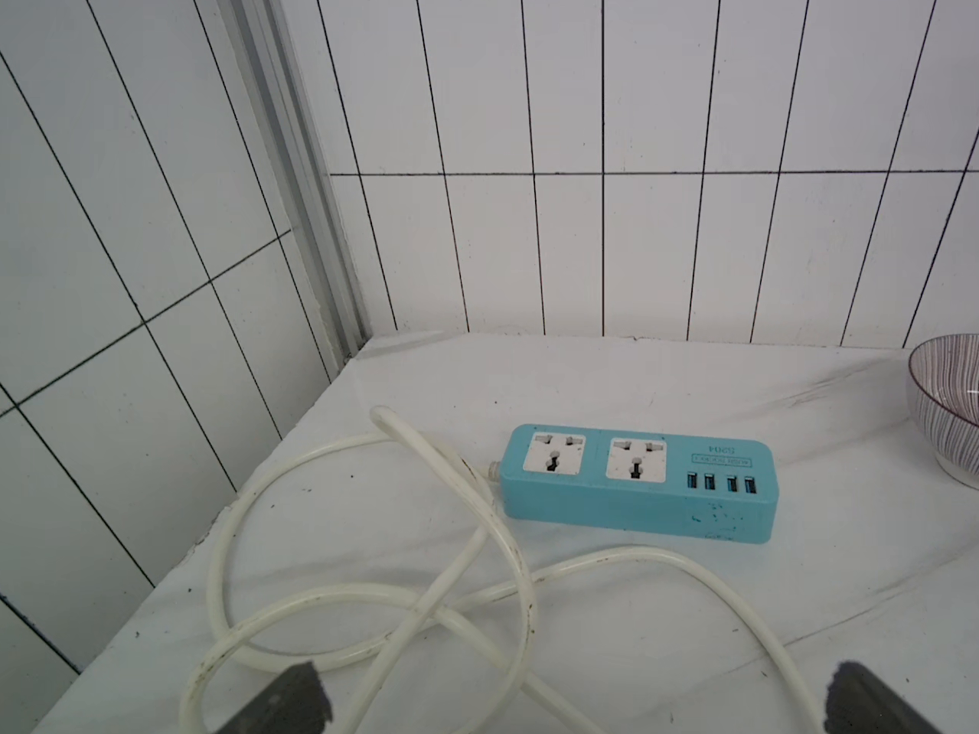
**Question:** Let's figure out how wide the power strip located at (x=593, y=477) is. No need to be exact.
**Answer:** Maybe 0.05 meters.

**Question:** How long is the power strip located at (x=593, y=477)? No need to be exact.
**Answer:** That's around 0.15 meters.

